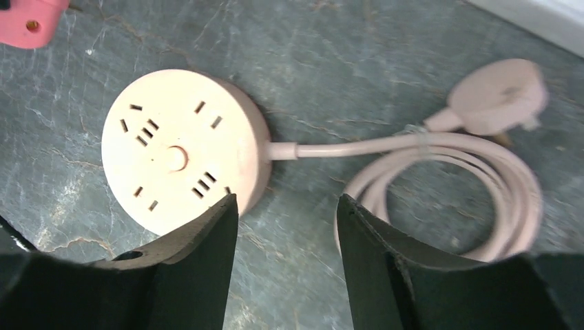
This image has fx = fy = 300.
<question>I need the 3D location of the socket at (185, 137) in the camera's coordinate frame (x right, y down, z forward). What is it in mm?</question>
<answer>(-59, -16, 168)</answer>
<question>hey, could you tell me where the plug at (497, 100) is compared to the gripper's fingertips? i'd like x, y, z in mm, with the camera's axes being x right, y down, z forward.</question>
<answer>(94, -46, -18)</answer>
